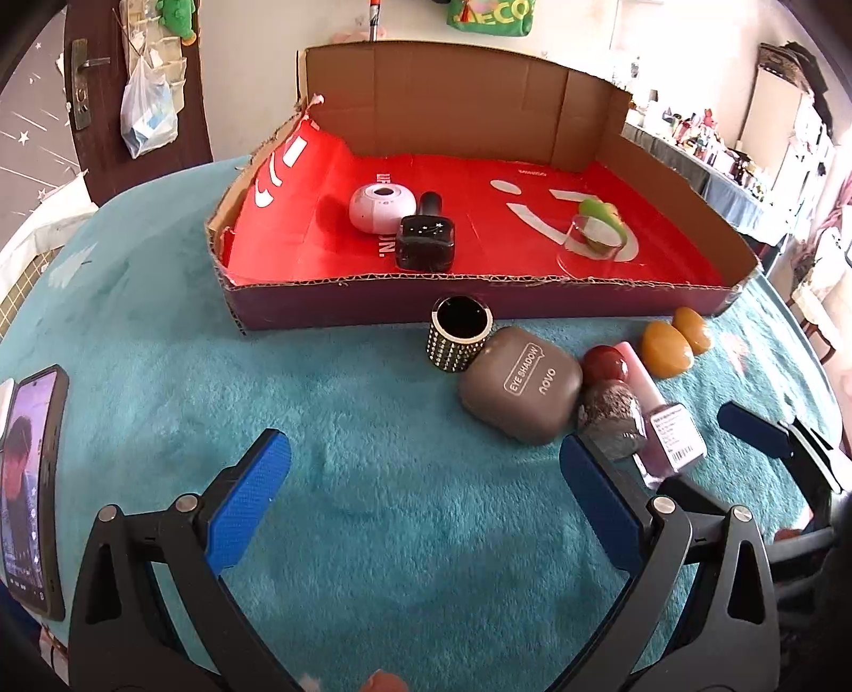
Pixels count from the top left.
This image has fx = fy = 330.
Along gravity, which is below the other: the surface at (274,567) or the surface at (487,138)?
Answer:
the surface at (274,567)
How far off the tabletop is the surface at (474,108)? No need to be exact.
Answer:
0.07 meters
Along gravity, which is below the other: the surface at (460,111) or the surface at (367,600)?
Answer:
the surface at (367,600)
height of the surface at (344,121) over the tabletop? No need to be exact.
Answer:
0.05 meters
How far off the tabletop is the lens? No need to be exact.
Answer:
0.13 meters
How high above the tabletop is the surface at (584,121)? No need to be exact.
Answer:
0.08 meters
